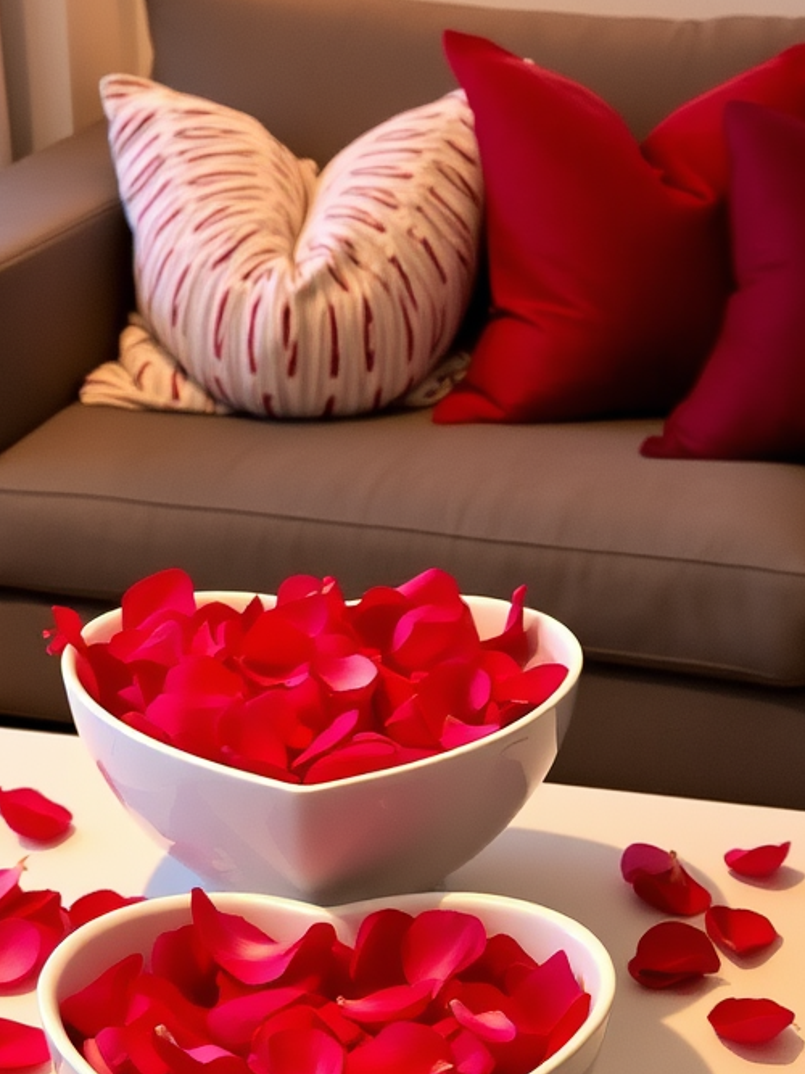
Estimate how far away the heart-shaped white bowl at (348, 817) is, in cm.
112.1
